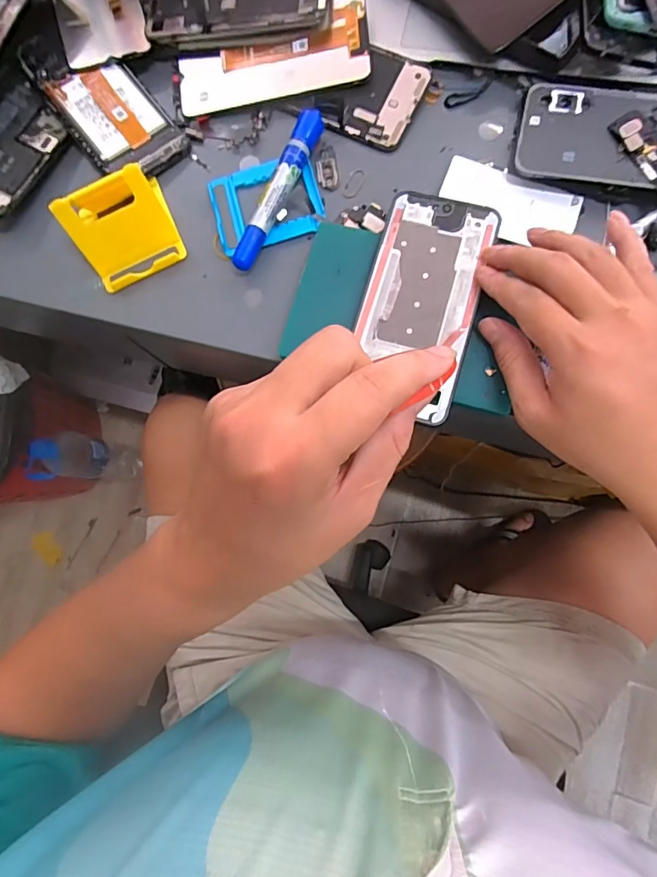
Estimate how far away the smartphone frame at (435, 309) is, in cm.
32.2
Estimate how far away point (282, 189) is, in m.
0.35
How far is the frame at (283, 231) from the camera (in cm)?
36.6
